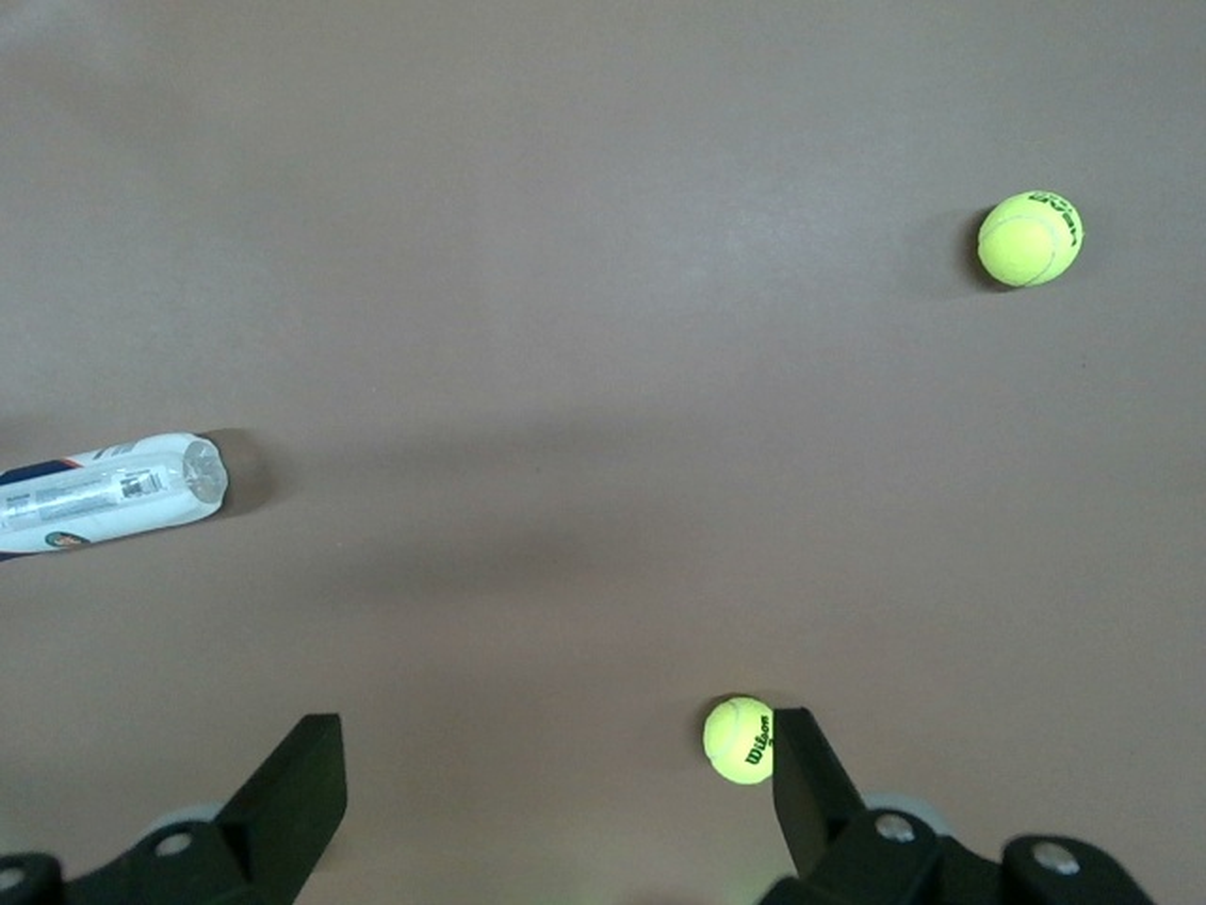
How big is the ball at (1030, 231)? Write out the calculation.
Physical size ≈ 6.4 cm
Edge pixels: (1030, 193), (1030, 285)
Size in the image = 285 − 193 = 92 px
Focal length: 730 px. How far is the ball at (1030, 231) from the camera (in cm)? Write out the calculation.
Depth = focal length × physical size ÷ size in the image = 730 × 6.4 ÷ 92 = 50.8 cm
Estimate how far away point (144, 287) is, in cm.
60.4
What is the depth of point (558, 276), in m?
0.58
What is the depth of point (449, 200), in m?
0.58
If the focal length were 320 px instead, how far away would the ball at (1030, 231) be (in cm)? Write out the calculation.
Depth = focal length × physical size ÷ size in the image = 320 × 6.4 ÷ 92 = 22.3 cm
